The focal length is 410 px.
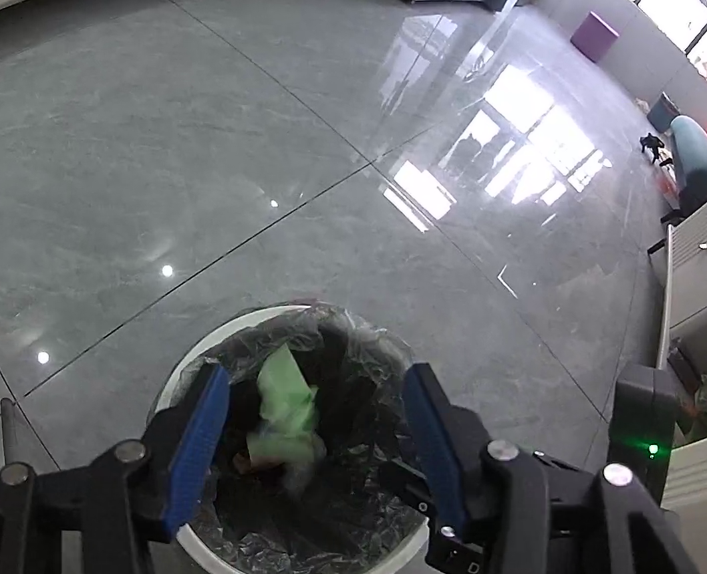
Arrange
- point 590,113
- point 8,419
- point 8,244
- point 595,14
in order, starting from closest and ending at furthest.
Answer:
1. point 8,419
2. point 8,244
3. point 590,113
4. point 595,14

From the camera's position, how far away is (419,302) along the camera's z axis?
2.456 feet

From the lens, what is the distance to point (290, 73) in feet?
3.023

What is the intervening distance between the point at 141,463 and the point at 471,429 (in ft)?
0.254

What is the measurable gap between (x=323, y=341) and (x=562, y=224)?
102.8 centimetres

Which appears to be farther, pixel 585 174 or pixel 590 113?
pixel 590 113

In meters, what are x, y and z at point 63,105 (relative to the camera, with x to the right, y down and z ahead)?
(-0.591, -0.370, 0.626)

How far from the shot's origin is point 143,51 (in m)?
0.775

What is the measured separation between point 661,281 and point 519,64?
1182 mm

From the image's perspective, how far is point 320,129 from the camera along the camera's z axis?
86.1 cm

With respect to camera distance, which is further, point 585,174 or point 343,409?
point 585,174

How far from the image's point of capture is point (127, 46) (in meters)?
0.766

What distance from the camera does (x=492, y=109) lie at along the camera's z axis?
4.116ft

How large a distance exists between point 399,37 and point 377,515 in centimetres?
145.3

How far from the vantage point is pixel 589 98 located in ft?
6.434

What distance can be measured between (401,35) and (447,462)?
1.535 meters

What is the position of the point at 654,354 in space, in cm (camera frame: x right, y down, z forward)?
(96.8, 22.7, 104.2)

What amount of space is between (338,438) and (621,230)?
1399 millimetres

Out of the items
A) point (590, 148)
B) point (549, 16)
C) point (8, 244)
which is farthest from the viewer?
point (549, 16)

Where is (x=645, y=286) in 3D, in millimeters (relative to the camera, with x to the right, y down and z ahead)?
(1048, 13, 1195)

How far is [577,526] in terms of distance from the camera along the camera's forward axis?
73 mm

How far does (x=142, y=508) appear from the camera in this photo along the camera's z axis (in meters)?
0.066

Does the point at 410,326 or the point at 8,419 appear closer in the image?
the point at 8,419
